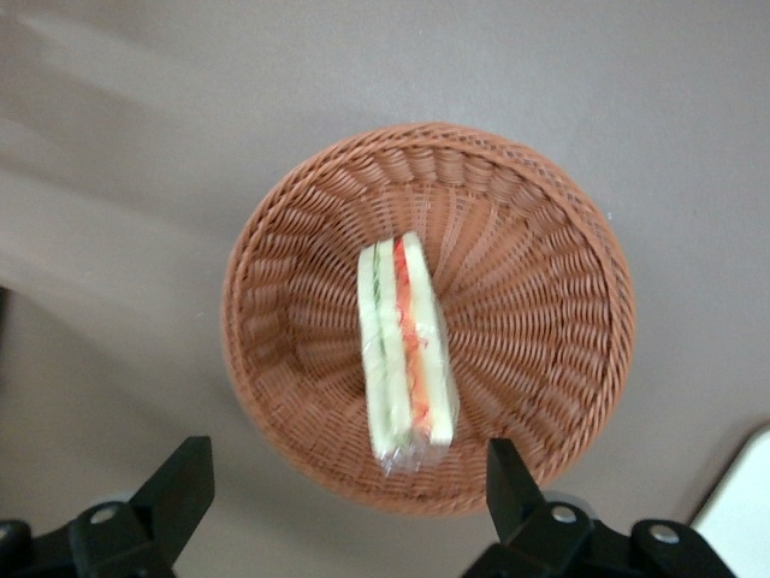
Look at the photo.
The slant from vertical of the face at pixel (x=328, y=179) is 28°.
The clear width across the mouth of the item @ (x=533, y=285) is 273 mm.
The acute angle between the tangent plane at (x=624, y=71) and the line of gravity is 90°.
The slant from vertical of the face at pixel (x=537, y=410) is 37°.
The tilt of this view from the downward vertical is 14°.
